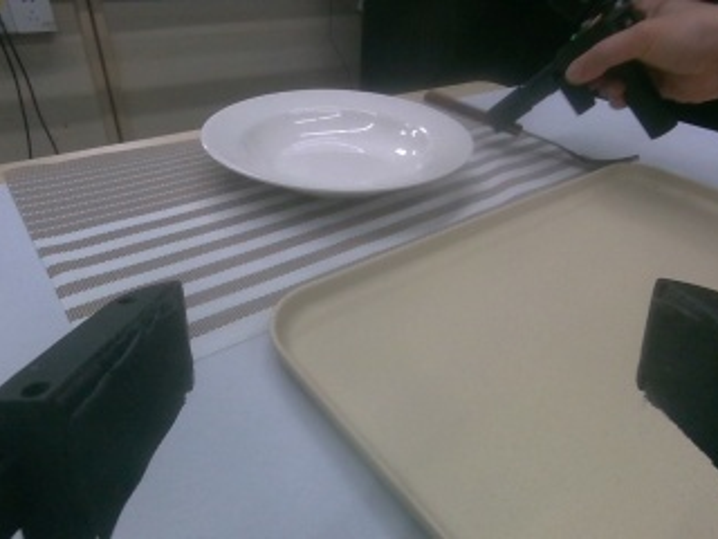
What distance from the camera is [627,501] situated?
18.0 centimetres

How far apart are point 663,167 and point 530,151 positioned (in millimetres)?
123

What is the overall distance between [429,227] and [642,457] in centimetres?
19.4

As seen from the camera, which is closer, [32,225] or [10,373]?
[10,373]

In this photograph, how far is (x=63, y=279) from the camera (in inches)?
10.89

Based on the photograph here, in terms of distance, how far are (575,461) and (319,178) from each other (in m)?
0.269

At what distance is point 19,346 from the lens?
234 millimetres

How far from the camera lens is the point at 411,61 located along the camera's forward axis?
4.870 feet

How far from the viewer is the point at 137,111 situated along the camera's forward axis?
57.08 inches

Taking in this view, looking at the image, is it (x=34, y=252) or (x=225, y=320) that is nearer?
(x=225, y=320)

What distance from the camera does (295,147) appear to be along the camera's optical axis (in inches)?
16.73

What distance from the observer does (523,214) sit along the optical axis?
1.162 feet

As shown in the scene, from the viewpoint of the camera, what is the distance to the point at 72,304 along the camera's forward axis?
0.260 meters

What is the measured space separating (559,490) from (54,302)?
0.855 feet

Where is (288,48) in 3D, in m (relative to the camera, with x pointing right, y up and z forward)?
(-0.240, 0.753, 1.657)

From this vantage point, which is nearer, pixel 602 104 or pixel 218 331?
pixel 218 331

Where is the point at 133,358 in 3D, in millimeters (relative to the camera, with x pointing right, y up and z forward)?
(-34, -13, 73)

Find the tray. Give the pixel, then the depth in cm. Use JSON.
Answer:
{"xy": [517, 337], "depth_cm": 25.0}
